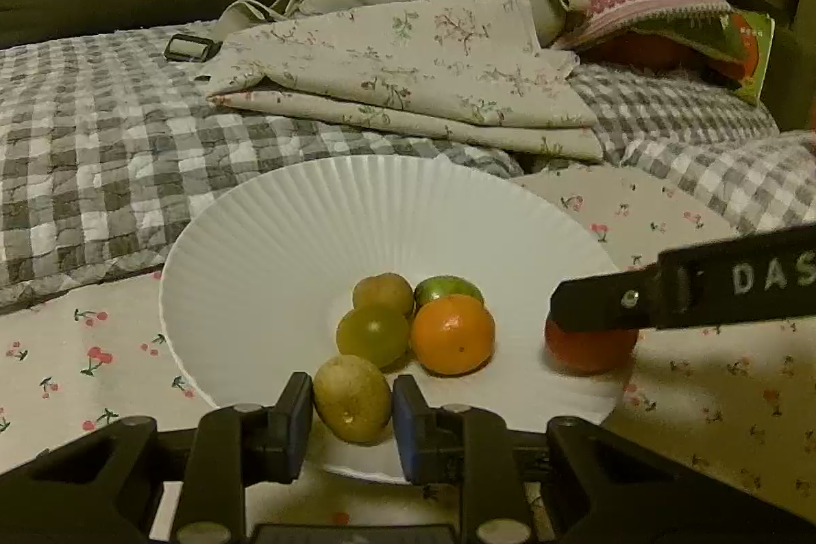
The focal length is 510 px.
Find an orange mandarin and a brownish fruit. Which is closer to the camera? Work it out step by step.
Orange mandarin: at (453, 336), depth ≈ 20.4 cm
Brownish fruit: at (382, 293), depth ≈ 22.8 cm
Compare the depths: 20.4 < 22.8
Closer to the camera: orange mandarin
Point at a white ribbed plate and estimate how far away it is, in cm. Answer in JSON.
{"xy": [292, 230], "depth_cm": 26.9}
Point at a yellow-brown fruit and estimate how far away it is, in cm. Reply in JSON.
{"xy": [353, 398], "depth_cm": 14.5}
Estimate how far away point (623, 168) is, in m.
0.36
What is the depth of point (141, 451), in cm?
8.2
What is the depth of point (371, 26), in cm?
45.6
